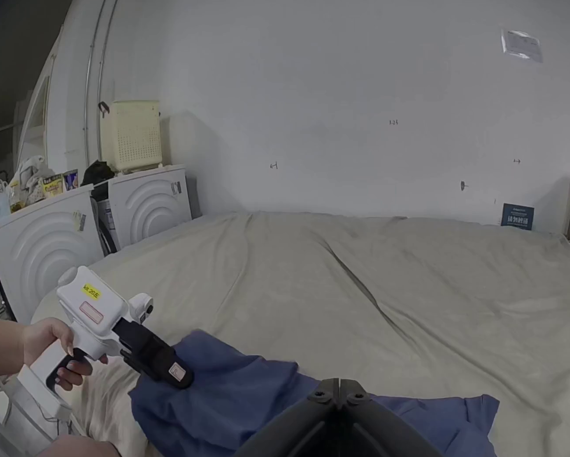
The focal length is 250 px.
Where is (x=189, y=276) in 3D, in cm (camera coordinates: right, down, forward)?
(-26.1, 11.9, 64.3)

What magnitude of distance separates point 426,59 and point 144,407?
1464 millimetres

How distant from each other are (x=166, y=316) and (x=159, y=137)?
1.531m

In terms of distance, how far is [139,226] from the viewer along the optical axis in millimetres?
1251

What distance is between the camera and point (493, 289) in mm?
390

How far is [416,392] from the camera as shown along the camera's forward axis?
0.230 metres

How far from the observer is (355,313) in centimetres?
40.6

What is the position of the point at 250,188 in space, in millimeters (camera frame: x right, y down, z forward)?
(-209, -240, 1506)

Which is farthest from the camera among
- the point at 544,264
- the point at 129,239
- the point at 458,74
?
the point at 129,239

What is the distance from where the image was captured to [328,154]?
1.234 meters

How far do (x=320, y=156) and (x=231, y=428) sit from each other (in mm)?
1227

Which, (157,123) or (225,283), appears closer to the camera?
(225,283)

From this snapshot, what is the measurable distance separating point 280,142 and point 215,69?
728 millimetres

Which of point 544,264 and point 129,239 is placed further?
point 129,239

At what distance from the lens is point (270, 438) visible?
5.7cm

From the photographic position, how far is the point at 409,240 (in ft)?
2.393

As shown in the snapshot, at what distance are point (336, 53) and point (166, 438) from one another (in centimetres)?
147.6

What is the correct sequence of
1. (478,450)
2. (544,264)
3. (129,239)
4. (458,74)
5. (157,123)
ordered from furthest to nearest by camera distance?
(157,123)
(129,239)
(458,74)
(544,264)
(478,450)

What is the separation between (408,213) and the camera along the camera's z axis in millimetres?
1112

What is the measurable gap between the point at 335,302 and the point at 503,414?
1.116 feet

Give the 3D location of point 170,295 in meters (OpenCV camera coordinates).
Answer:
(-0.281, 0.147, 0.558)

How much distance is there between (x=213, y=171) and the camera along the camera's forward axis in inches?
63.21

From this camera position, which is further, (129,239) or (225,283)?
(129,239)
